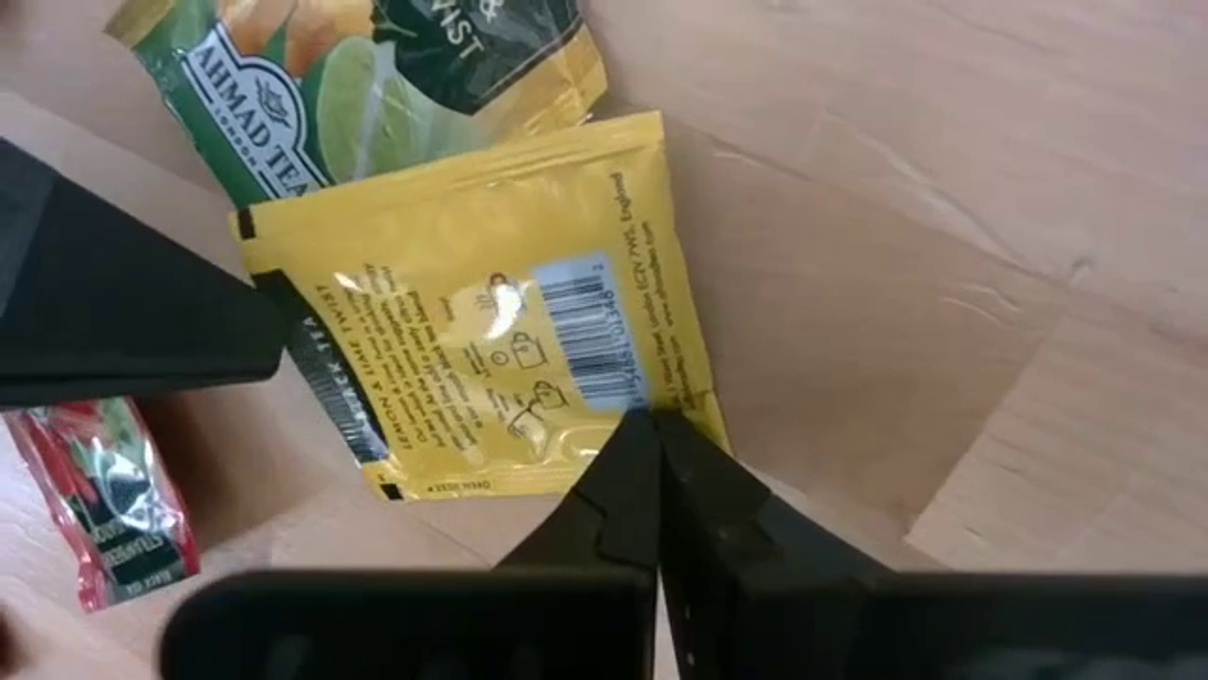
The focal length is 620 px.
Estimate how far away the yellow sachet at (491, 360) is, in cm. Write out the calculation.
Real size: about 6.1 cm
Edge pixels: (443, 161), (524, 494)
Apparent size = sqrt((524 - 443)^2 + (494 - 161)^2) = 343 px
Distance = focal length * real size / apparent size = 620 * 6.1 / 343 = 11.0 cm
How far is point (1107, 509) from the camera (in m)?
0.090
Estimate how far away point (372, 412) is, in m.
0.116
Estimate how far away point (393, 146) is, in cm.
10.4
